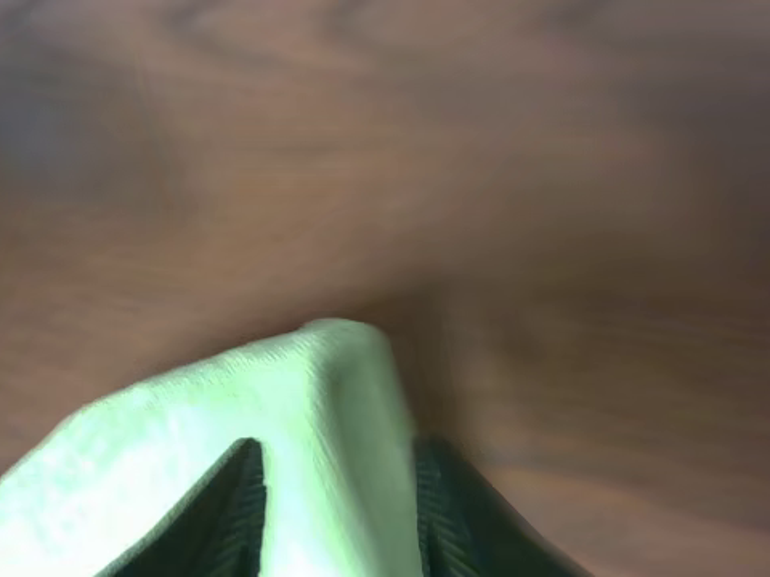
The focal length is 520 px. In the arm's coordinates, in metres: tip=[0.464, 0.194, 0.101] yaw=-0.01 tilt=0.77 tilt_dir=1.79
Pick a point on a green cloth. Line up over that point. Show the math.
Green cloth: pixel (297, 391)
Spot straight below the gripper: (393, 468)
Error right in the picture ≈ -0.031 m
Error up in the picture ≈ 0.025 m
Picture right, in the arm's axes = (cos(yaw), sin(yaw)) = (cos(-0.01), sin(-0.01)) = (1.000, -0.010)
Picture up, in the arm's axes = (-sin(yaw), cos(yaw)) = (0.010, 1.000)
Move = error right · picture right + error up · picture up = -0.031 · (1.000, -0.010) + 0.025 · (0.010, 1.000) = (-0.031, 0.025) m
Target = tip + move = (0.464, 0.194) + (-0.031, 0.025) = (0.433, 0.219) m
Length of the move = √((-0.031)² + 0.025²) = 0.040 m
Already lined up (within 0.02 m)? 0.040 ≥ 0.02, so no
